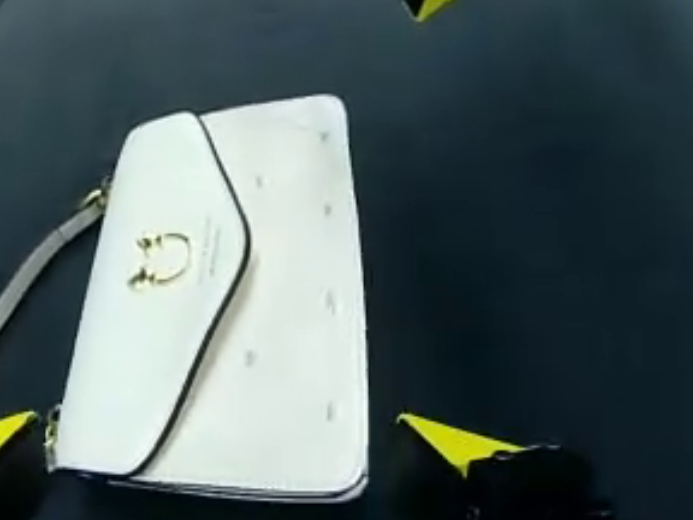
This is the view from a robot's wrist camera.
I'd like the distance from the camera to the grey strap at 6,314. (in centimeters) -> About 26.2 cm.
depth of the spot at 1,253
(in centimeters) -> About 28.9 cm.
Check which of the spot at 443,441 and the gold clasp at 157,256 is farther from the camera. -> Looks like the gold clasp at 157,256.
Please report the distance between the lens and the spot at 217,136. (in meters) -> 0.267 m from the camera.
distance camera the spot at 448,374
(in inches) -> 10.2 in.
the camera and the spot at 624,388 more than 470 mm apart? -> No
